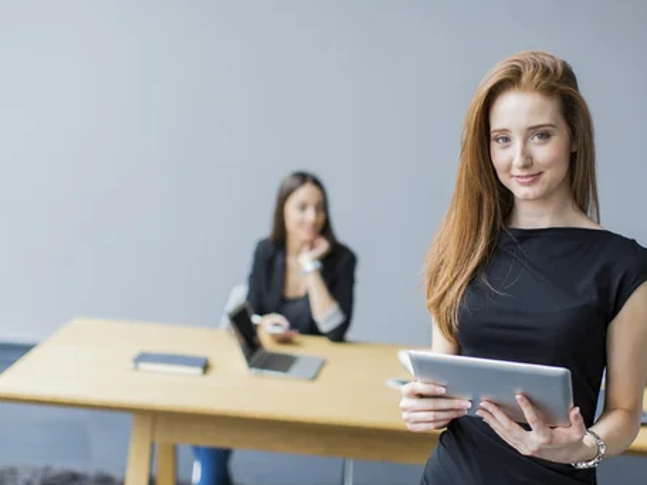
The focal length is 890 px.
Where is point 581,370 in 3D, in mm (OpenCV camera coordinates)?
(421, 210, 1448)

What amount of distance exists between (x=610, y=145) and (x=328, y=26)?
151 cm

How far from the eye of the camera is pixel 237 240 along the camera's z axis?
4.57m

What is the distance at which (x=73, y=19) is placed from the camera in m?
4.48

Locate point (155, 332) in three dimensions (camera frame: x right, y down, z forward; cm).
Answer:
(-58, 31, 308)

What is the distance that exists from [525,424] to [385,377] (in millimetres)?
1250

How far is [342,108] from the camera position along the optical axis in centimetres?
444

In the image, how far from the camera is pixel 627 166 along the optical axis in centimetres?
442

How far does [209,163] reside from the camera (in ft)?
14.8

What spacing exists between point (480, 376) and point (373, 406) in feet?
3.73

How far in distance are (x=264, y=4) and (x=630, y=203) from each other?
2069 millimetres

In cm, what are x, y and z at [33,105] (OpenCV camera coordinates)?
(-146, -69, 454)

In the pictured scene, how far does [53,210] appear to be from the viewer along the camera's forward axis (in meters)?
4.63

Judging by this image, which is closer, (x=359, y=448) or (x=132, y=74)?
(x=359, y=448)

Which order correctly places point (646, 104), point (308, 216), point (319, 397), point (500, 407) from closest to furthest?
1. point (500, 407)
2. point (319, 397)
3. point (308, 216)
4. point (646, 104)

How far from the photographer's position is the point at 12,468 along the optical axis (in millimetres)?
3412

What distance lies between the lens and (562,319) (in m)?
1.42

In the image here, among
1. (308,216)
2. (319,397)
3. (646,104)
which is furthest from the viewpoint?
(646,104)

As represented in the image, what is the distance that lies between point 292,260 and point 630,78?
2.08 metres

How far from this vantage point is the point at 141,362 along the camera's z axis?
2.69 meters

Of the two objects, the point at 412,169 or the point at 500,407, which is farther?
the point at 412,169

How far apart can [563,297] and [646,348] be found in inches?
6.0
